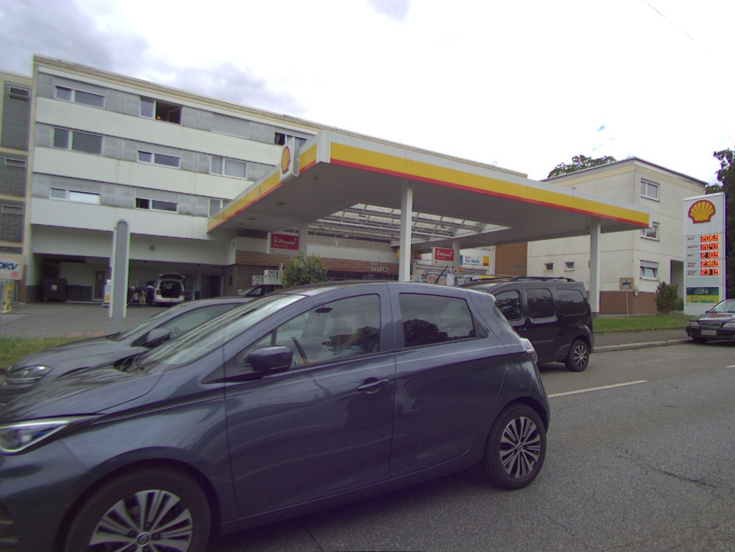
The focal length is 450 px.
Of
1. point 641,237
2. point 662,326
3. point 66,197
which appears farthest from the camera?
point 641,237

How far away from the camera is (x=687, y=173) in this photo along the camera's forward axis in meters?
33.5

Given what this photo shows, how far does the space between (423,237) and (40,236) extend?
2272cm

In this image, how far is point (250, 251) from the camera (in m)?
28.8

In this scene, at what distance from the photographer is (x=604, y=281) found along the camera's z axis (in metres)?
31.2

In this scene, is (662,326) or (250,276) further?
(250,276)

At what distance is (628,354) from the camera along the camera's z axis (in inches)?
432

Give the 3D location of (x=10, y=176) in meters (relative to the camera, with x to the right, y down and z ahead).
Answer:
(-21.13, -5.65, 27.47)

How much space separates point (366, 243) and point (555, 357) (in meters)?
29.8

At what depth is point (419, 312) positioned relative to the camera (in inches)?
143

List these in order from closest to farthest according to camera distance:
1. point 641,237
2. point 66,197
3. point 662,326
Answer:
point 662,326
point 66,197
point 641,237

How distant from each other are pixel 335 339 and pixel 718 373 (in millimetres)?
8776

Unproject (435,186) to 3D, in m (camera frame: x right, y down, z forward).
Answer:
(2.49, -3.16, 16.51)

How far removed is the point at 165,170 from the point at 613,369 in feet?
89.2

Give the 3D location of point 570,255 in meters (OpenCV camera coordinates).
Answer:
(15.23, -1.48, 33.45)

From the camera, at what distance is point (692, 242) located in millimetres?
22445

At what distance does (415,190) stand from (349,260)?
1531cm

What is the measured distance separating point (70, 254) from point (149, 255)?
6.67 metres

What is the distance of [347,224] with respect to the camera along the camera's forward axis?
27.3 m

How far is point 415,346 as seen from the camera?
3.63 meters

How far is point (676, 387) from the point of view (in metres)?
7.03

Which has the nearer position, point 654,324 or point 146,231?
point 654,324

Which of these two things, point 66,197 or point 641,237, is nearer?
point 66,197
